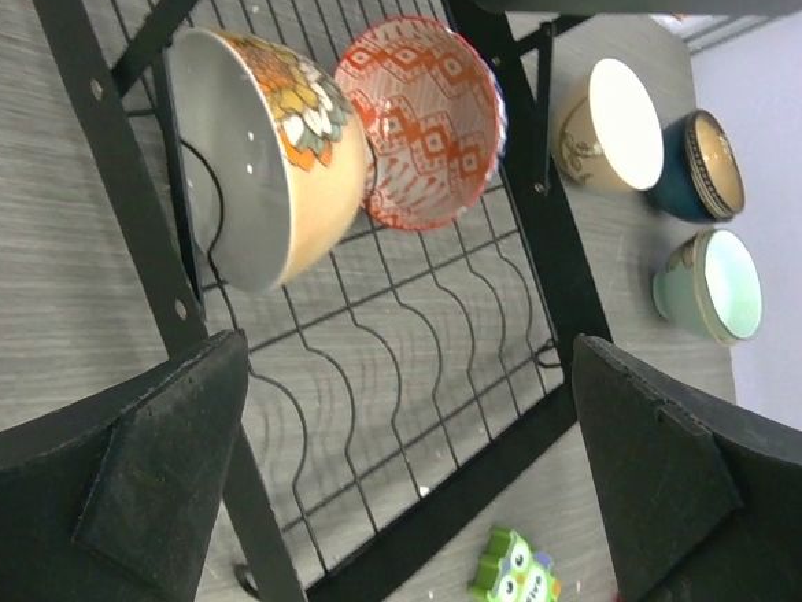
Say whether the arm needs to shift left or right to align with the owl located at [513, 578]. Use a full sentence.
Relative to the gripper, the owl located at [513, 578] is on the right.
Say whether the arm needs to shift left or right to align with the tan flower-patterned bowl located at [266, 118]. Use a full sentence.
Relative to the gripper, the tan flower-patterned bowl located at [266, 118] is on the left.
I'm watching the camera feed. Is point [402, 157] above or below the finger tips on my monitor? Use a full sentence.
In the photo, point [402, 157] is above the finger tips.
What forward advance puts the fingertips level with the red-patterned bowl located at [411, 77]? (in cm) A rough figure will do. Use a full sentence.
Moving straight along its axis, the tool tip reaches the level of the red-patterned bowl located at [411, 77] after 25 centimetres.
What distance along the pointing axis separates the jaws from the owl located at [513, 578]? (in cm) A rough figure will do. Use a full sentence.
Only counting the approach direction, the owl located at [513, 578] is forward of the fingertip plane by 2 centimetres.
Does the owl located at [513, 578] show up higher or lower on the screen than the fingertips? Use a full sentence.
In the photo, the owl located at [513, 578] appears lower than the fingertips.
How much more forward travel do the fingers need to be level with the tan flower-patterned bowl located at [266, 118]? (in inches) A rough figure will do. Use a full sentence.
The approach depth from the fingertips to the tan flower-patterned bowl located at [266, 118] is about 4 inches.
